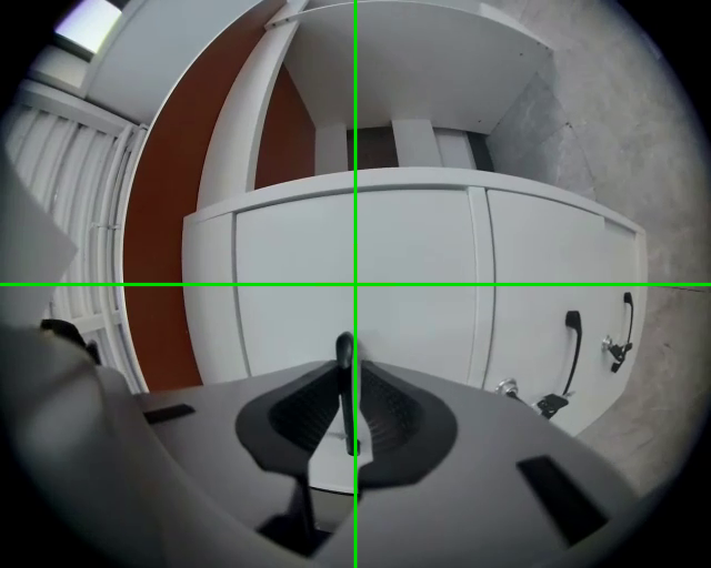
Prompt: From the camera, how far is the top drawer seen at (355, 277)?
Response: 10.1 centimeters

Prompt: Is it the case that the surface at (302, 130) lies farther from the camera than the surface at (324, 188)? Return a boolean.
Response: true

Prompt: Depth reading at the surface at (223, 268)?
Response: 11.5 centimeters

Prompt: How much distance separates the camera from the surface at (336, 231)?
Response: 10.2 centimeters

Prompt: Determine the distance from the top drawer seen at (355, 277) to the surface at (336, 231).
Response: 3.1 centimeters

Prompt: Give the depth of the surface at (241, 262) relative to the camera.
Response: 11.3 centimeters

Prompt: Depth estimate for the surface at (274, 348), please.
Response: 11.2 centimeters

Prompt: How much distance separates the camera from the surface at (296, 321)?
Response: 10.8 centimeters

